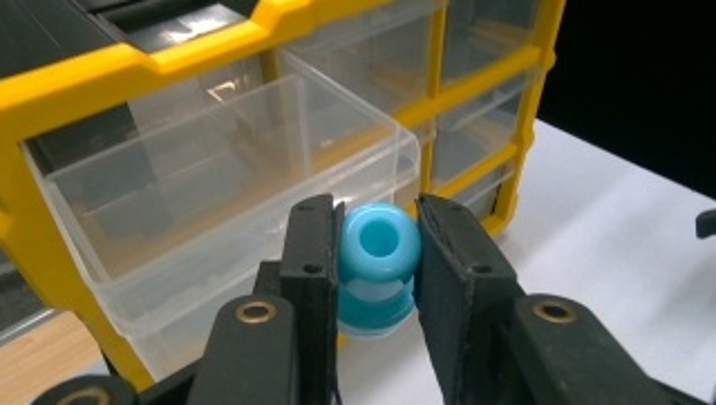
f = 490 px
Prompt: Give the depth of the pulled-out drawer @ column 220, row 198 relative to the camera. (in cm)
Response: ~22.4 centimeters

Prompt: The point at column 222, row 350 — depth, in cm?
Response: ~6.1 centimeters

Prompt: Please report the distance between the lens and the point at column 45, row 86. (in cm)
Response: ~17.0 centimeters

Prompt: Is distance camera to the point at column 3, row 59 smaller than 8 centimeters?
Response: Nope

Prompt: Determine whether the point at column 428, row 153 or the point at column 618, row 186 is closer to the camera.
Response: The point at column 428, row 153

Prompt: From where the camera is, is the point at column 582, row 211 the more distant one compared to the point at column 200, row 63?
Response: Yep

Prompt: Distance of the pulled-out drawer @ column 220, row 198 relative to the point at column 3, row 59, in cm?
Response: ~10.3 centimeters

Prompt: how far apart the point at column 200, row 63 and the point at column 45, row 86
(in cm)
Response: ~6.0 centimeters

